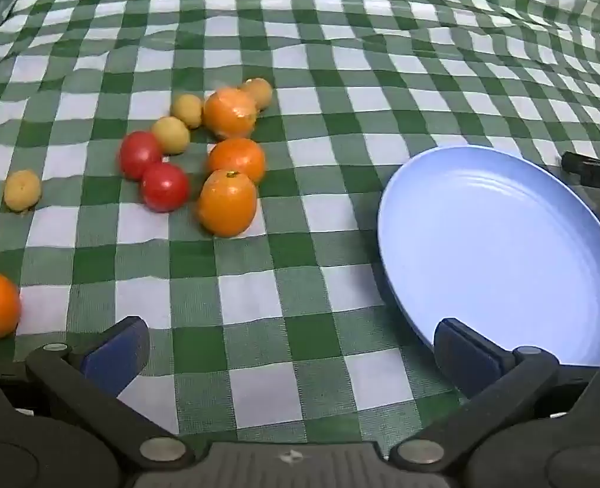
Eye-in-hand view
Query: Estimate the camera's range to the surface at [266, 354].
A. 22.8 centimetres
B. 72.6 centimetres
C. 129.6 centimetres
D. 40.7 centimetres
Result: A.
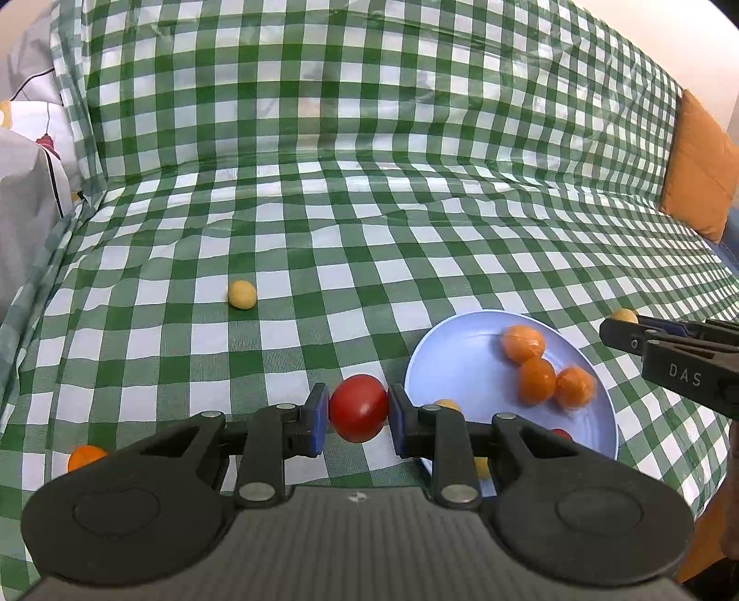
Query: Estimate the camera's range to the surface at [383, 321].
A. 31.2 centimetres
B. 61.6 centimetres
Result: A.
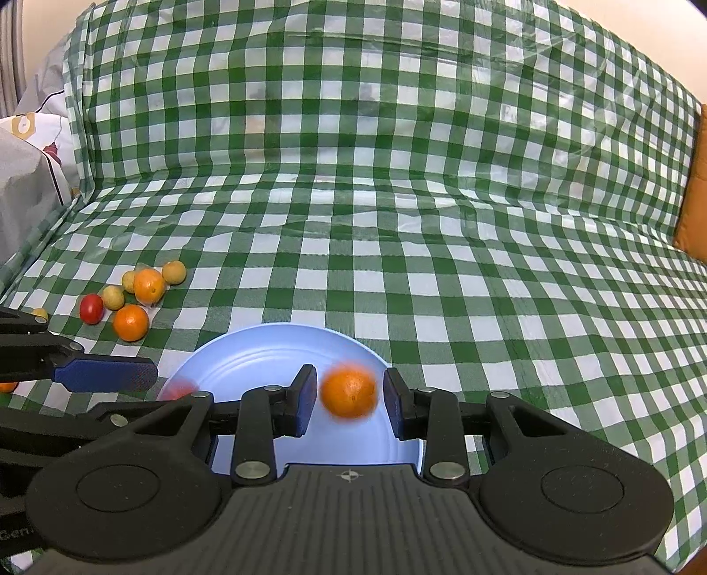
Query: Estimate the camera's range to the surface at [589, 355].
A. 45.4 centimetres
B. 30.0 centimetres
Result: B.
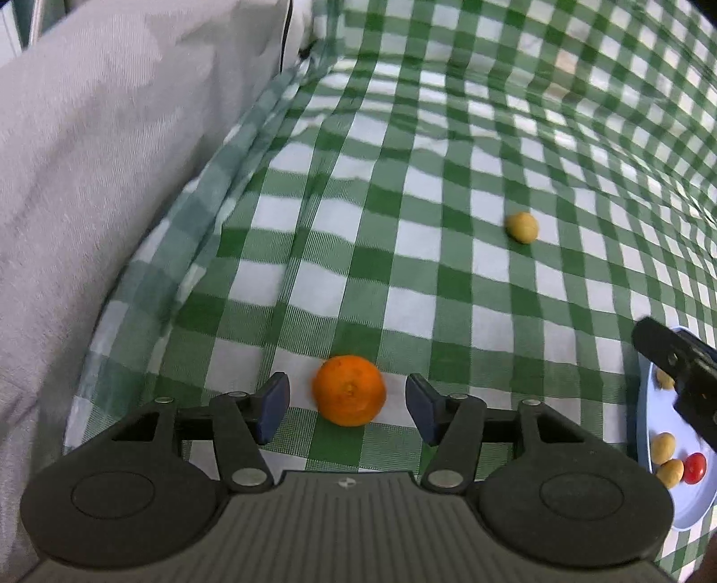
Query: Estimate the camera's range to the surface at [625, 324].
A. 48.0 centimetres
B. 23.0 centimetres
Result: B.
